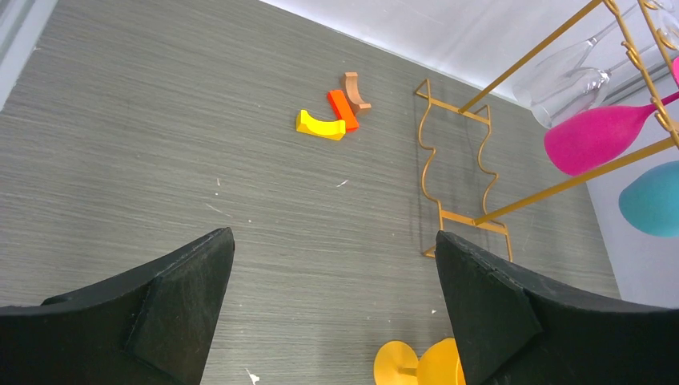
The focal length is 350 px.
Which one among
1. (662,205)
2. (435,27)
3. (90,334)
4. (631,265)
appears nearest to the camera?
(90,334)

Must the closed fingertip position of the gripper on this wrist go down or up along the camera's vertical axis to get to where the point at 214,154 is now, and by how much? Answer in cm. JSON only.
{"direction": "up", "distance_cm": 7.2}

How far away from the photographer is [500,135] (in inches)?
30.57

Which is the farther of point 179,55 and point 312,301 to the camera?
point 179,55

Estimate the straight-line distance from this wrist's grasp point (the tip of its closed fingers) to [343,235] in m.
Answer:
0.365

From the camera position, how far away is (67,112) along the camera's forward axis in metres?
0.414

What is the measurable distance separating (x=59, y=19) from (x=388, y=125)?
50.7cm

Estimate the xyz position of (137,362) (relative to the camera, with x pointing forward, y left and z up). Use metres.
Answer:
(0.079, 0.047, -0.039)

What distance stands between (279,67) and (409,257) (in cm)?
37.8

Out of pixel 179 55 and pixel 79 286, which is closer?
pixel 79 286

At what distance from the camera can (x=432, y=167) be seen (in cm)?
64.6

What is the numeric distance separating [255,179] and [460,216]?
0.354 meters

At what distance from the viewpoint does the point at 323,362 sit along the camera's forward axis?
43.2 centimetres

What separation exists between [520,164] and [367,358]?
563mm

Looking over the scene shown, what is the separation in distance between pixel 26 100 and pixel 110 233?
0.187m

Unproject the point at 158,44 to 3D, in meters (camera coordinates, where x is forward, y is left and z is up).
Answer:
(0.499, 0.264, 0.217)

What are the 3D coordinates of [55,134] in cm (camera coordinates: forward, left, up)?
(40.0, 33.2, 6.9)

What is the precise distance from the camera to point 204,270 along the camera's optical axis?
11.8cm

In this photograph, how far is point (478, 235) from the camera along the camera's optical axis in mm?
630

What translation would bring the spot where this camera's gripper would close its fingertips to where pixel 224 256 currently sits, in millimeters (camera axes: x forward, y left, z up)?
(-12, 42, -7)

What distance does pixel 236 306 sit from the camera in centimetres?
41.4

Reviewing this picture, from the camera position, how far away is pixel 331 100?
59.2 cm

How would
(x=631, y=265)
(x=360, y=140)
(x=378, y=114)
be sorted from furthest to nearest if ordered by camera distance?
(x=631, y=265) → (x=378, y=114) → (x=360, y=140)

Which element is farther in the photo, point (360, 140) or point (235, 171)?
point (360, 140)

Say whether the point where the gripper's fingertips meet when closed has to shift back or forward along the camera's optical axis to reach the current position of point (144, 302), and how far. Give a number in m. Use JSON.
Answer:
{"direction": "back", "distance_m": 0.067}

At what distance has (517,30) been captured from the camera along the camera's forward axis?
0.703 m

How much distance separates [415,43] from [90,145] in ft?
2.023
